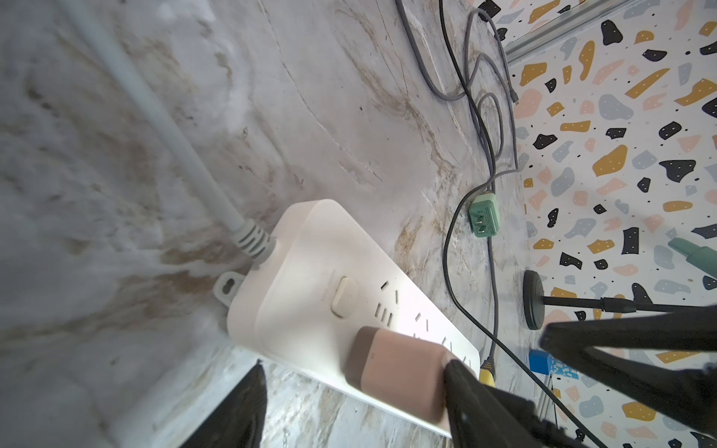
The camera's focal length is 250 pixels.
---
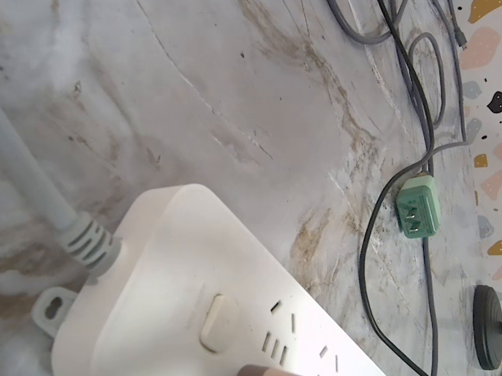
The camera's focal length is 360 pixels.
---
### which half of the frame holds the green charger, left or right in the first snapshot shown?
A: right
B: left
A

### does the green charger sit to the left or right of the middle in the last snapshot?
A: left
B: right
B

